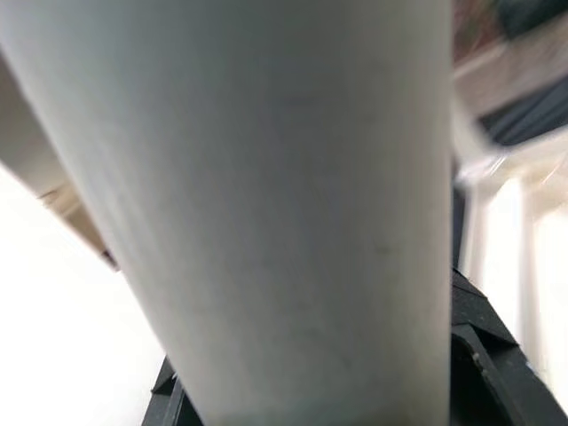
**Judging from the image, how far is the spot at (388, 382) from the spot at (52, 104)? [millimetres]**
65 mm.

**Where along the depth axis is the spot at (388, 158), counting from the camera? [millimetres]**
47 mm.

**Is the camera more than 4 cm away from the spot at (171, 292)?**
Yes.

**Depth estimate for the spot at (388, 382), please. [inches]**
2.4 in.

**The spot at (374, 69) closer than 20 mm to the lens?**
No.

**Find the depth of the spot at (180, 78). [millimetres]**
41 mm.

